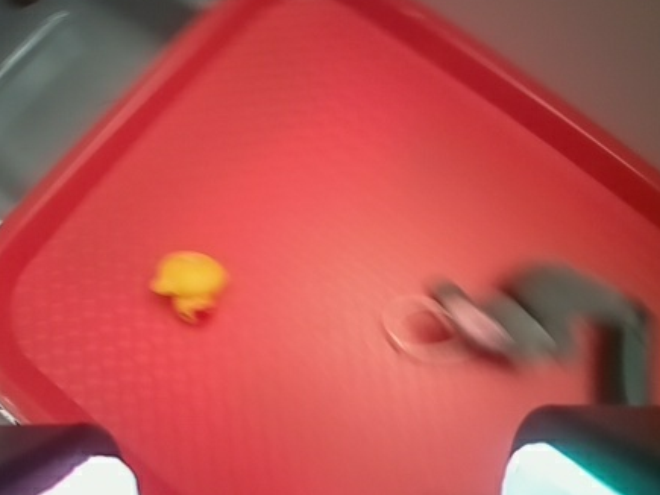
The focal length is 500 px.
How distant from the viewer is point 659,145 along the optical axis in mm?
297

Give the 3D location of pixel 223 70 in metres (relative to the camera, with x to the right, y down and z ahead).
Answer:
(-0.061, -0.102, 0.288)

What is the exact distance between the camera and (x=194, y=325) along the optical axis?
24.7 centimetres

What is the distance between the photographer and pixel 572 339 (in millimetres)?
268

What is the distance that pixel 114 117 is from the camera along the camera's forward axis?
0.850 ft

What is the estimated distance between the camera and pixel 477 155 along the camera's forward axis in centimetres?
29.5

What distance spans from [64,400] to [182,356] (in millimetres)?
60

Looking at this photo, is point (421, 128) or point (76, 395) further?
point (421, 128)

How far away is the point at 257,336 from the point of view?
250mm

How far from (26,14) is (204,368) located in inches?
9.33

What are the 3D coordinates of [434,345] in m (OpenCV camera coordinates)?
(0.054, 0.051, 0.260)

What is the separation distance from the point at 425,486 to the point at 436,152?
7.06 inches

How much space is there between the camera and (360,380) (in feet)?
0.822

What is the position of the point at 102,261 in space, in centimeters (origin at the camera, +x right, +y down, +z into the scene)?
(-11.7, 0.7, 25.0)

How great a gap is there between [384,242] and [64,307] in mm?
169

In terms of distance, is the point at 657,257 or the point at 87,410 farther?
the point at 657,257

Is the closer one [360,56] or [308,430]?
[308,430]

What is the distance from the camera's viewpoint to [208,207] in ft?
0.871

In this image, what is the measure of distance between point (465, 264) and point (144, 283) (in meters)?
0.170

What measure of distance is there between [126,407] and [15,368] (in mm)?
56

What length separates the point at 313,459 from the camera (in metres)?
0.237
